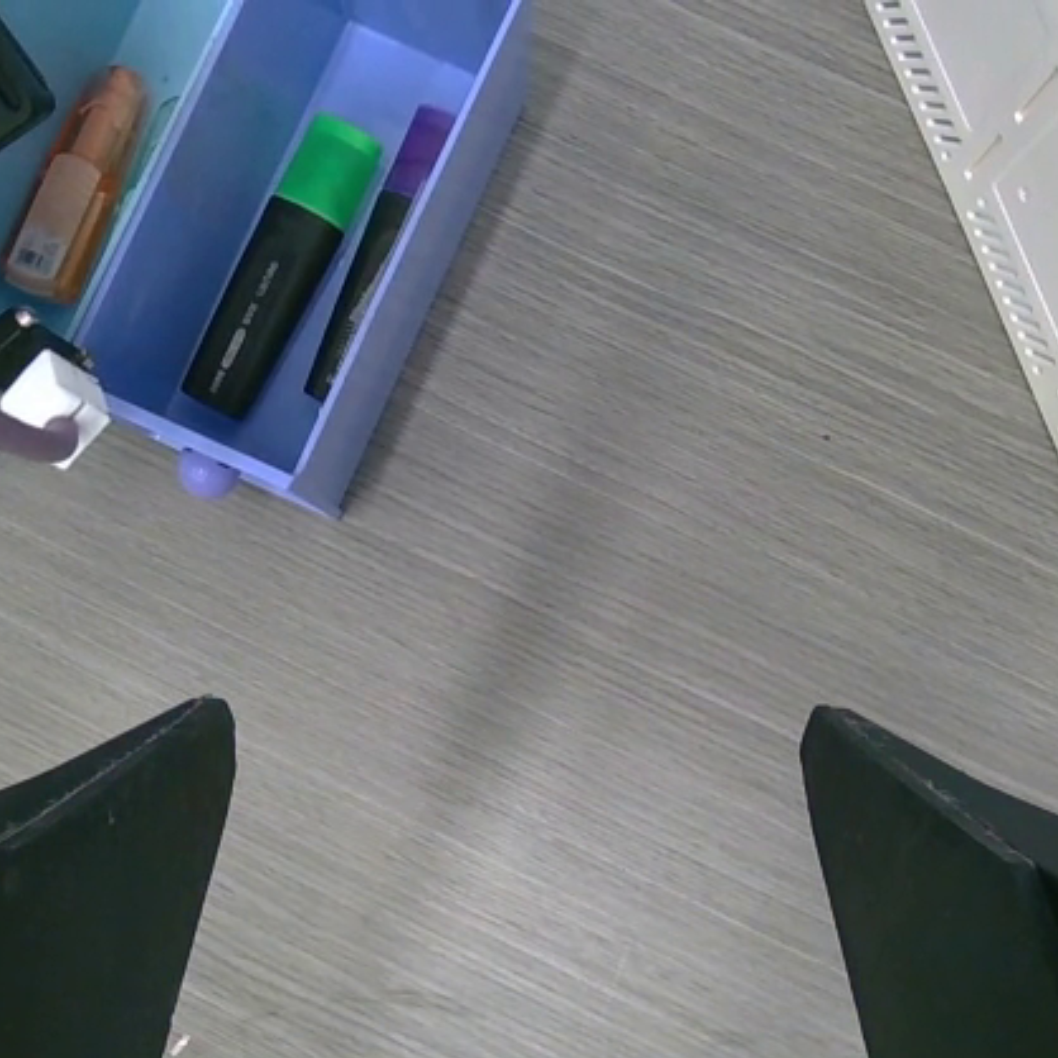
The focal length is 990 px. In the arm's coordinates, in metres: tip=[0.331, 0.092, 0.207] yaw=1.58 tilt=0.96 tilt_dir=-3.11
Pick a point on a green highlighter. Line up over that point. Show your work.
Green highlighter: at (315, 203)
Where the gripper would land: (535, 708)
Offset right in the image ≈ -0.074 m
Offset up in the image ≈ 0.167 m
Image right, in the arm's axes = (cos(yaw), sin(yaw)) = (cos(1.58), sin(1.58)) = (-0.009, 1.000)
Image up, in the arm's axes = (-sin(yaw), cos(yaw)) = (-1.000, -0.009)
Move = offset right × image right + offset up × image up = -0.074 × (-0.009, 1.000) + 0.167 × (-1.000, -0.009) = (-0.166, -0.076) m
Goal = tip + move = (0.331, 0.092) + (-0.166, -0.076) = (0.165, 0.016) m
Length of the move = √((-0.166)² + (-0.076)²) = 0.183 m
Lined up before the move (within 0.02 m)? 0.183 ≥ 0.02, so no
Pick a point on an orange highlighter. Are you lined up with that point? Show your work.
Orange highlighter: at (67, 216)
Where the gripper would land: (535, 708)
Offset right in the image ≈ -0.160 m
Offset up in the image ≈ 0.165 m
Image right, in the arm's axes = (cos(yaw), sin(yaw)) = (cos(1.58), sin(1.58)) = (-0.009, 1.000)
Image up, in the arm's axes = (-sin(yaw), cos(yaw)) = (-1.000, -0.009)
Move = offset right × image right + offset up × image up = -0.160 × (-0.009, 1.000) + 0.165 × (-1.000, -0.009) = (-0.164, -0.161) m
Goal = tip + move = (0.331, 0.092) + (-0.164, -0.161) = (0.167, -0.069) m
Length of the move = √((-0.164)² + (-0.161)²) = 0.230 m
Lined up (within 0.02 m)? 0.230 ≥ 0.02, so no
